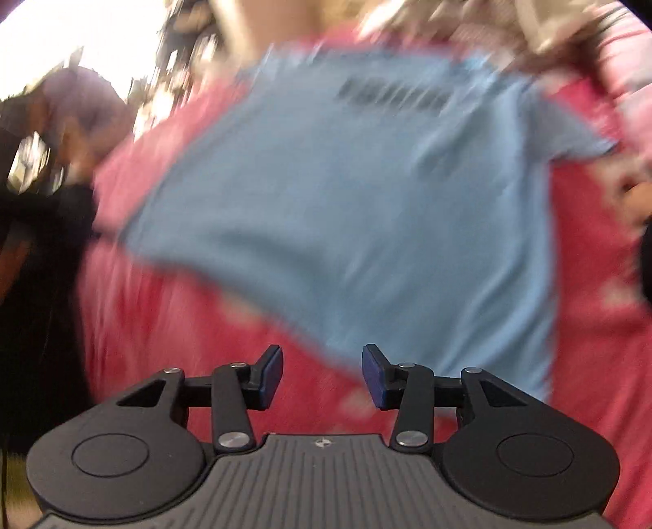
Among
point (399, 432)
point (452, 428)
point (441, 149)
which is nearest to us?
point (399, 432)

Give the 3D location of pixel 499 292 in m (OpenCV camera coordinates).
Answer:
(0.133, 0.009, 0.203)

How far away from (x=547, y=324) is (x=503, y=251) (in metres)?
0.069

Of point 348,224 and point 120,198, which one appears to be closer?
point 348,224

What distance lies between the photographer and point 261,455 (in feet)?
0.169

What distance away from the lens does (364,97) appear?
1.288 feet

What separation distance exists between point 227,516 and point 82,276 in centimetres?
42.3

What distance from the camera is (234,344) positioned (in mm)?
228

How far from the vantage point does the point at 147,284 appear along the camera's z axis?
0.274 metres

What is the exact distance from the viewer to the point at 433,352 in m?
0.198

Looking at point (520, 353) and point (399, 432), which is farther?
point (520, 353)

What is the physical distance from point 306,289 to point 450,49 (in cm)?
57.4

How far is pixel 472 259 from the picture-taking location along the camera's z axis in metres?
0.222

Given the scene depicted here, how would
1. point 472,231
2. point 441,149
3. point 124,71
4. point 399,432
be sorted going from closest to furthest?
point 399,432 → point 472,231 → point 441,149 → point 124,71

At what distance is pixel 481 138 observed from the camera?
292mm

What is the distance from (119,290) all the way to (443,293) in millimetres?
322

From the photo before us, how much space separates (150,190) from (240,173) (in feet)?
0.493

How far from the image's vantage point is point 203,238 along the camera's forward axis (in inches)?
11.31

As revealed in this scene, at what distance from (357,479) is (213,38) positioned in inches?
82.97

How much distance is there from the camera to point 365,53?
19.34 inches

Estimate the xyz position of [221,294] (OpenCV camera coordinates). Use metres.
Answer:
(-0.088, 0.013, 0.252)

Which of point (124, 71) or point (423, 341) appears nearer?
point (423, 341)

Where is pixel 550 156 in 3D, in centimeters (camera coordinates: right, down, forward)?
(26.6, -14.5, 26.2)
